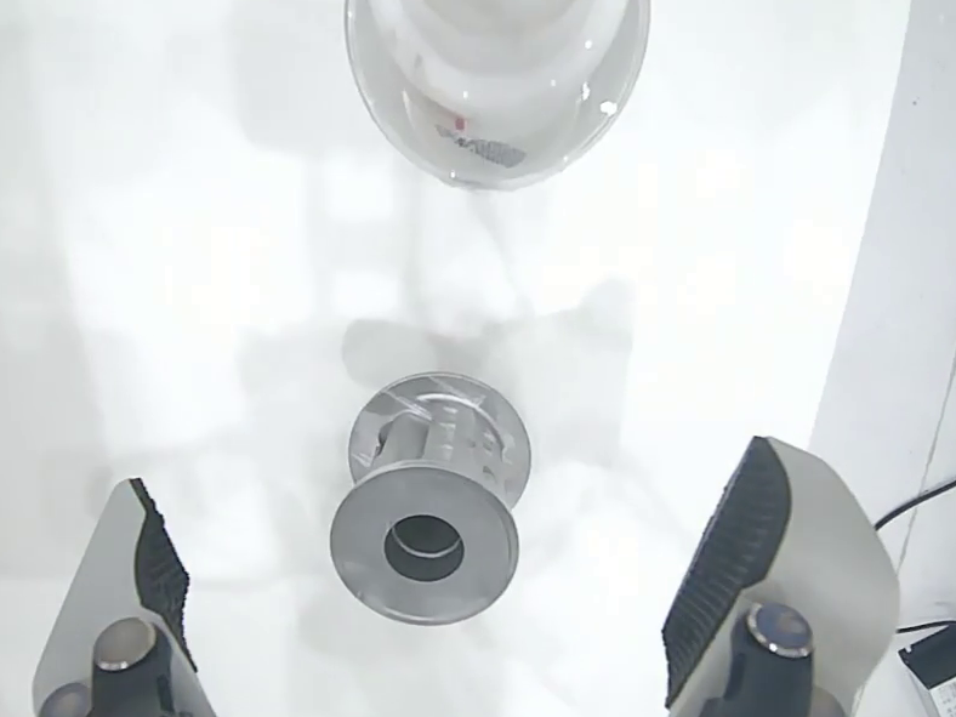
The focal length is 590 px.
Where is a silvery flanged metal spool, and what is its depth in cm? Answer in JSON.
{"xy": [426, 547], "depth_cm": 14.7}
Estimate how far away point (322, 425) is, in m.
0.202
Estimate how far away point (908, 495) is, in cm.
79.4
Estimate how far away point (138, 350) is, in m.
0.195
